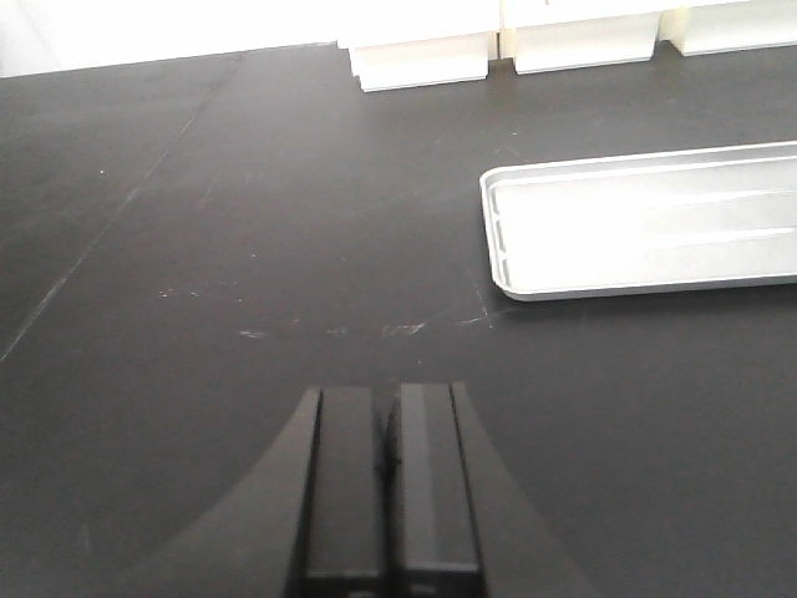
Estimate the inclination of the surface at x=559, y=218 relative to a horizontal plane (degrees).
1°

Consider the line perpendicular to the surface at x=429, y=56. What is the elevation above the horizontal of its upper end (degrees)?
10°

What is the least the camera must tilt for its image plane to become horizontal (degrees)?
51°

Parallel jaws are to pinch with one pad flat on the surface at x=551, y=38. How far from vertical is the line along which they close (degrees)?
75°

